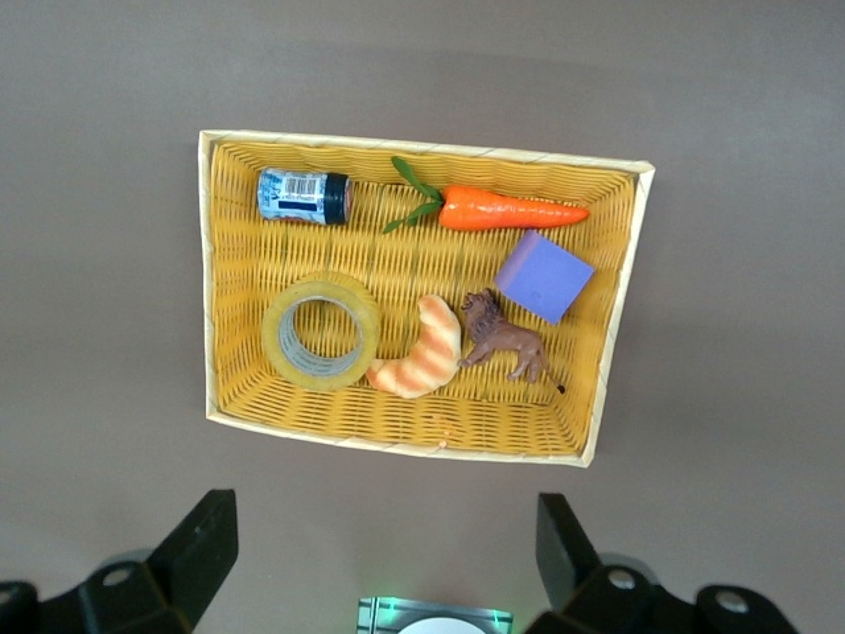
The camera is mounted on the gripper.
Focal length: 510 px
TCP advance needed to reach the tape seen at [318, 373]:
343 mm.
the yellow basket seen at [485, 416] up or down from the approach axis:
Down.
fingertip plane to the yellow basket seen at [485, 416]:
365 mm.
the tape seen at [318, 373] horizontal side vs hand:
Left.
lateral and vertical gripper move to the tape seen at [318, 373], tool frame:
92 mm left, 34 mm down.
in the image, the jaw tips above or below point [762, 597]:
Above.
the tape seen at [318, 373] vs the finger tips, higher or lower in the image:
Higher.
